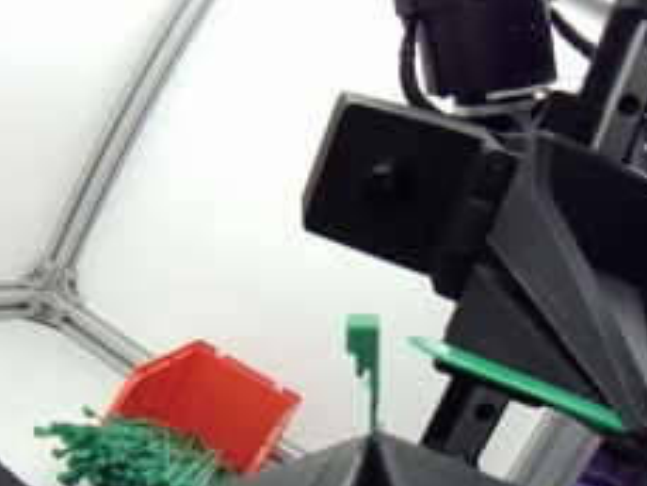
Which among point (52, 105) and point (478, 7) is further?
point (52, 105)

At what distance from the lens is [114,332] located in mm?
884

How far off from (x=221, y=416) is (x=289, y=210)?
29.3 centimetres

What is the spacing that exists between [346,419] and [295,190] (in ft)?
1.024

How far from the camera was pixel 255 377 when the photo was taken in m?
0.732

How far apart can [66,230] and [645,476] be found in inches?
65.84

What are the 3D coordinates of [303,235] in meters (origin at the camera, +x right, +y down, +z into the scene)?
(-0.026, -0.010, 0.849)

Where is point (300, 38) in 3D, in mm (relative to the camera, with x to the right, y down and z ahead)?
(-34, -285, 861)

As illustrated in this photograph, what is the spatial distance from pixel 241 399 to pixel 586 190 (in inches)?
23.93

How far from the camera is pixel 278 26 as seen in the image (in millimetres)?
868

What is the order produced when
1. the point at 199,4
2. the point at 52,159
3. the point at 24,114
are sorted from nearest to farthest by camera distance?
the point at 24,114 < the point at 52,159 < the point at 199,4

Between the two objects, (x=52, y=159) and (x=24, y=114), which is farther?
(x=52, y=159)

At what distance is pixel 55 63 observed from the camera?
72.8cm

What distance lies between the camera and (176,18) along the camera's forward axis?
87.1 cm

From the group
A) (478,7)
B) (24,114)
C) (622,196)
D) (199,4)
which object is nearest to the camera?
(622,196)

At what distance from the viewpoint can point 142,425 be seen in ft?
1.828

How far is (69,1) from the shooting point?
0.689 meters

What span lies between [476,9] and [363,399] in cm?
65.9

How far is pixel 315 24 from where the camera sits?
858 mm

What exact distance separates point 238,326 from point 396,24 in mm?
464

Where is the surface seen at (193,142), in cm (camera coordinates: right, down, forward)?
(-18.4, -14.2, 88.6)

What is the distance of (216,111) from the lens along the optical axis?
0.881m

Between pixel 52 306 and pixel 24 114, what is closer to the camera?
pixel 24 114
